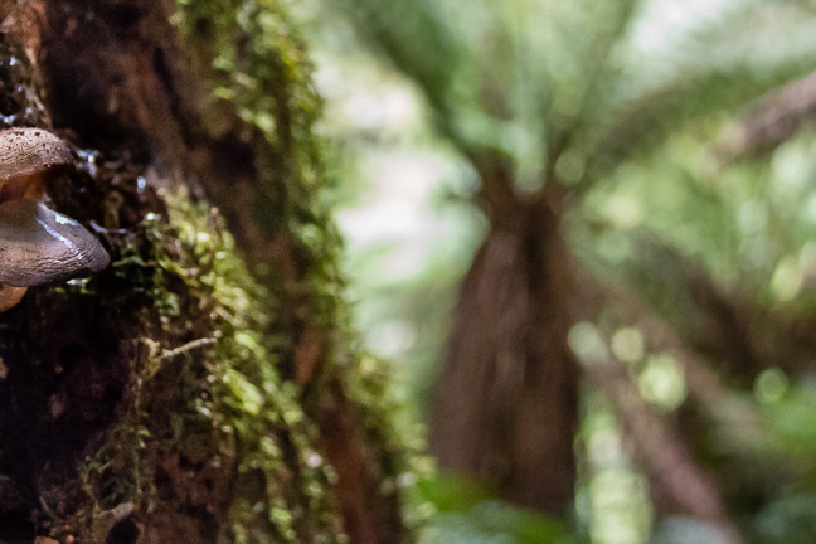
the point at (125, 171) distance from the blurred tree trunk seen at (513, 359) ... 253.4 centimetres.
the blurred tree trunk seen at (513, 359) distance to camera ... 317.9 centimetres.
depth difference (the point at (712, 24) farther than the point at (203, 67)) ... 225.6 centimetres.
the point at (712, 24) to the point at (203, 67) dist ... 266.4 centimetres.
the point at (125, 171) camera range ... 83.5 centimetres.
